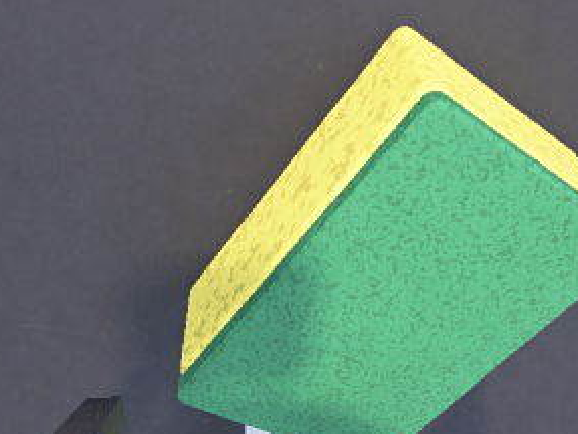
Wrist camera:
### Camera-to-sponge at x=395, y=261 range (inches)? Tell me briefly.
Close to 5 inches.

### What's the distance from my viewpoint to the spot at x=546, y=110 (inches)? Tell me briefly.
Around 6 inches.

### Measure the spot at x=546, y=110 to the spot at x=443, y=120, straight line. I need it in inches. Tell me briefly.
2 inches or so.

